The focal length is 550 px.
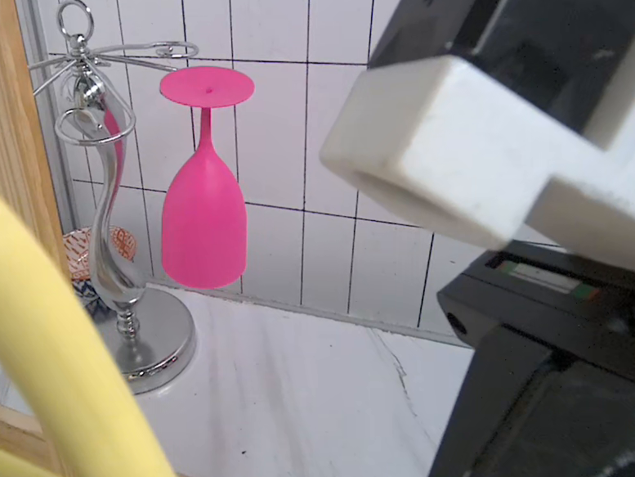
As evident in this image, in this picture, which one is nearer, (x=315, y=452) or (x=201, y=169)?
(x=201, y=169)

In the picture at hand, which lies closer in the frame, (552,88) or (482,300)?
(552,88)

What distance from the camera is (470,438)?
5.97 inches

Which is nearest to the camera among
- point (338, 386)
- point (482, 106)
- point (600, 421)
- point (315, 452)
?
point (482, 106)

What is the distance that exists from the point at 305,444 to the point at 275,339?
12.9cm

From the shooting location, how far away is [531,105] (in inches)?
3.92

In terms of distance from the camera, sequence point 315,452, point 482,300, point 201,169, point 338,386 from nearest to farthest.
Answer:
point 482,300 < point 201,169 < point 315,452 < point 338,386

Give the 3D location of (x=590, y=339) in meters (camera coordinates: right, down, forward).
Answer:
(0.059, 0.022, 0.150)

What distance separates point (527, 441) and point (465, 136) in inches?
3.07

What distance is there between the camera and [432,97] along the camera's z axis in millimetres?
92

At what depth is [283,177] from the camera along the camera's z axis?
650mm

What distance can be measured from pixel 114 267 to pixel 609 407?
458 mm

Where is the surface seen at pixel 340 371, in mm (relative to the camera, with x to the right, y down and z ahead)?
(16, 125, 585)

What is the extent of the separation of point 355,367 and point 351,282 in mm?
137

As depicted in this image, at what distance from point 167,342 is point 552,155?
526 millimetres

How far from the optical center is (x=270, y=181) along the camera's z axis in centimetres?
65.6

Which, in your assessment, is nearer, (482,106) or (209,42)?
(482,106)

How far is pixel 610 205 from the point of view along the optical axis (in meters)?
0.105

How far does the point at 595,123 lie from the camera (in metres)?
0.105

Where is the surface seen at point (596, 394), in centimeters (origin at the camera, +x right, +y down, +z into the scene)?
(5.5, 3.1, 13.9)

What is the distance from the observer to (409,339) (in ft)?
2.083

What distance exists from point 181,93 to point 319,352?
0.309 m

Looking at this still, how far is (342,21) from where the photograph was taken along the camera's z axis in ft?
1.822
